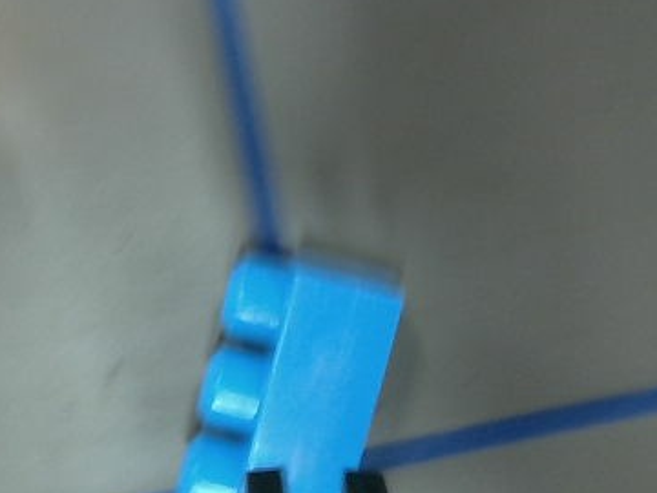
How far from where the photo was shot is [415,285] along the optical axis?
1.028 feet

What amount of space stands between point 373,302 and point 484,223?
57mm

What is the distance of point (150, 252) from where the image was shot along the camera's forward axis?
1.009 ft

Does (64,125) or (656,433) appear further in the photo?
(656,433)

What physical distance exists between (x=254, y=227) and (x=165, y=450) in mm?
92

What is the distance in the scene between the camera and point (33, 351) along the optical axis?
0.31 m

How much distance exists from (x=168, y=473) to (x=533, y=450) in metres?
0.14

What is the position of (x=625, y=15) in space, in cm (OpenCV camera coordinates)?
(10.2, -8.0, 29.9)

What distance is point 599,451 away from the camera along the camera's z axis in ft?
1.07

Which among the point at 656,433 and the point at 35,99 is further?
the point at 656,433

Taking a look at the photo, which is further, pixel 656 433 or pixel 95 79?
pixel 656 433

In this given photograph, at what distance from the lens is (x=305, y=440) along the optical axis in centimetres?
28.9

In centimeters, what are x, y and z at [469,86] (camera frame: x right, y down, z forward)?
(5.0, -5.6, 30.1)

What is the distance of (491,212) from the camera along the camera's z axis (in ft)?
1.01

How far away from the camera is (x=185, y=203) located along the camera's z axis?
30.5 centimetres

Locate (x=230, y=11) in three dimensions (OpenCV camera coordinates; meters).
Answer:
(-0.034, -0.083, 0.293)

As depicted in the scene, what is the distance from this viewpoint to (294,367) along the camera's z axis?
28.7cm

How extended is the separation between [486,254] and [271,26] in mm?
113

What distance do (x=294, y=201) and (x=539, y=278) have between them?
0.09 metres

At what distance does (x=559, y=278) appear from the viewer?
0.32m
